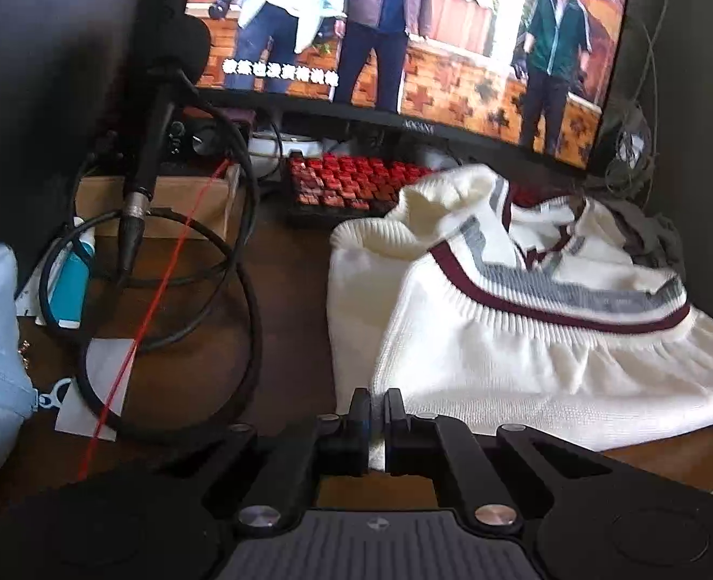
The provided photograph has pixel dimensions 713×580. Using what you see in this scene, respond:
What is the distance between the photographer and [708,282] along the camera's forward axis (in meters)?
0.440

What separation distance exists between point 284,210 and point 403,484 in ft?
0.993

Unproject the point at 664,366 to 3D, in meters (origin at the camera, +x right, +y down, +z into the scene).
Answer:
(0.227, 0.055, 0.230)

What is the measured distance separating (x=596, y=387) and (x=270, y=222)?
29.9cm

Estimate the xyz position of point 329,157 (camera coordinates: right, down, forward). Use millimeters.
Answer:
(-32, -148, 436)

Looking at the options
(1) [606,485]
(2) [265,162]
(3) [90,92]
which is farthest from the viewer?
(2) [265,162]

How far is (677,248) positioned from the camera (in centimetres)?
48.1

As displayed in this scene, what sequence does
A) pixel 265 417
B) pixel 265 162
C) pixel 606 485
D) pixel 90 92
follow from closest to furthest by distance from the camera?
pixel 606 485 → pixel 265 417 → pixel 90 92 → pixel 265 162

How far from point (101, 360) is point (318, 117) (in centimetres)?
38.4

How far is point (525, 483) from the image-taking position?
0.072m

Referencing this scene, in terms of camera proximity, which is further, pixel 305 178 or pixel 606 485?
pixel 305 178

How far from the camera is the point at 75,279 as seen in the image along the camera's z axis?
216 mm

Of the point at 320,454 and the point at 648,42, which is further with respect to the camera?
the point at 648,42

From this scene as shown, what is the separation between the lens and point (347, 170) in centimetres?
42.1

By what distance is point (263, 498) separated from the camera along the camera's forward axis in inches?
2.52

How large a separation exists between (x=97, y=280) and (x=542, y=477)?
10.71 inches

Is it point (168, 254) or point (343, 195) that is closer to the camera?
point (168, 254)

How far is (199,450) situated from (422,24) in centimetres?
49.5

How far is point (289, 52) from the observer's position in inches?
15.37

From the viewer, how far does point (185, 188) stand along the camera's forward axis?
28.2 centimetres

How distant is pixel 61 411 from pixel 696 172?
78.5 cm

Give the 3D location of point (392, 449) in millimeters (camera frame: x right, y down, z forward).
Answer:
(9, 41, 97)

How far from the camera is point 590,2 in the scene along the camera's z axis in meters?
0.412
